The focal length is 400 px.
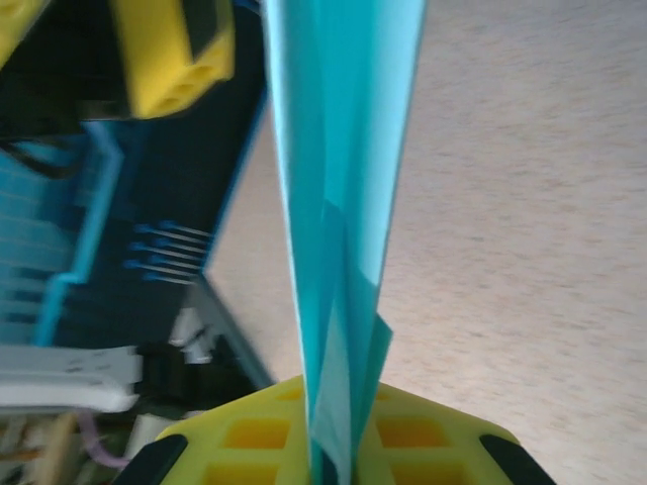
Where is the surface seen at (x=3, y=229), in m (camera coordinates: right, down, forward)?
(-0.525, -0.027, 0.639)

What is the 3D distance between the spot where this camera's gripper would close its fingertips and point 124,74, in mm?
153

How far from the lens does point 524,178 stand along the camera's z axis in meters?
0.293

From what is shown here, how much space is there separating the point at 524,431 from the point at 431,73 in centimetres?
32.8

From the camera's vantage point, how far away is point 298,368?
0.464 m

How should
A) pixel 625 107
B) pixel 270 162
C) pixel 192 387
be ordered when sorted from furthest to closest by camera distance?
pixel 270 162 > pixel 192 387 > pixel 625 107

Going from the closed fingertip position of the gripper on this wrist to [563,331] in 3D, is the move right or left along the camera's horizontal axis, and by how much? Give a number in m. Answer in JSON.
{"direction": "right", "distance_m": 0.150}

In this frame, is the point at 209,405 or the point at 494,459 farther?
the point at 209,405

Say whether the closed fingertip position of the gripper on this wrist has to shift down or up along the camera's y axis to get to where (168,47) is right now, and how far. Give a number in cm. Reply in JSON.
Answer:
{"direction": "up", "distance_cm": 10.9}

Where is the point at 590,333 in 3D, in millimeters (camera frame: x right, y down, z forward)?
(160, 53, 236)

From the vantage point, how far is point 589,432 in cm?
22.6

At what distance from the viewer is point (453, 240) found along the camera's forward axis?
331 millimetres

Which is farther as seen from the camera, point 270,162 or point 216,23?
point 270,162

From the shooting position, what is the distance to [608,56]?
0.264m

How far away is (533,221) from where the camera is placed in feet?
0.919

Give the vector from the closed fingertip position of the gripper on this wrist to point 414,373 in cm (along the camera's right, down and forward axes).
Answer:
(7.4, 7.2, 23.9)

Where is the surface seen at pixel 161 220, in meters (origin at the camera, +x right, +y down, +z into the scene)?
(-0.315, -0.050, 0.758)

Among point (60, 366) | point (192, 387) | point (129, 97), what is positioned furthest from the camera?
point (192, 387)

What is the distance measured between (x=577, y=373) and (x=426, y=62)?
32.1 cm

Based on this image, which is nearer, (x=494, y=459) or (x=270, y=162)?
(x=494, y=459)

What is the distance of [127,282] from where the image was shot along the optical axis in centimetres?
76.4

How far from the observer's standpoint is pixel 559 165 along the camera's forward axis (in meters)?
0.274

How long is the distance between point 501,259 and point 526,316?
0.046 m

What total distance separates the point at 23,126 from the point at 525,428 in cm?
31.2

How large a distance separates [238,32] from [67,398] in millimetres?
644

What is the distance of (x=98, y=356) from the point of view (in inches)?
17.69

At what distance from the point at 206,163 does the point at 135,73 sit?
2.081 ft
